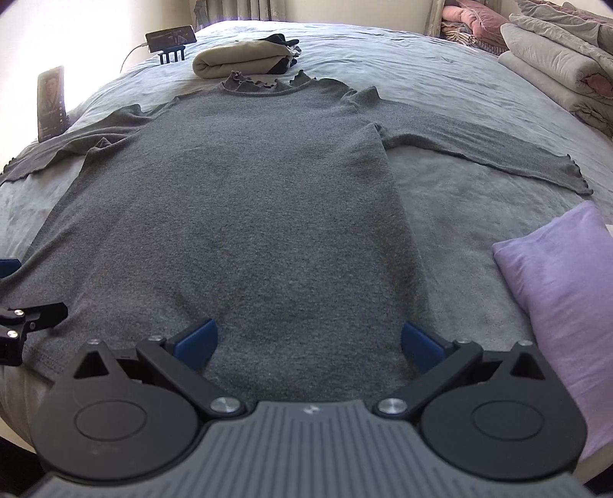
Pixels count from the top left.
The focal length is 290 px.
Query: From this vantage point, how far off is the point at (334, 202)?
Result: 205 millimetres
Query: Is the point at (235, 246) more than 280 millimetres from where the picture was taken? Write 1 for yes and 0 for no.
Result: 0
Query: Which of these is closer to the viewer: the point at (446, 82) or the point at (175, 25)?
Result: the point at (446, 82)
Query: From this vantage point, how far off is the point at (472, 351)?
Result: 75 millimetres
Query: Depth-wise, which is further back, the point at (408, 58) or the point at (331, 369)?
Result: the point at (408, 58)
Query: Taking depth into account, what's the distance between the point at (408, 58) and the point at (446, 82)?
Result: 211 millimetres
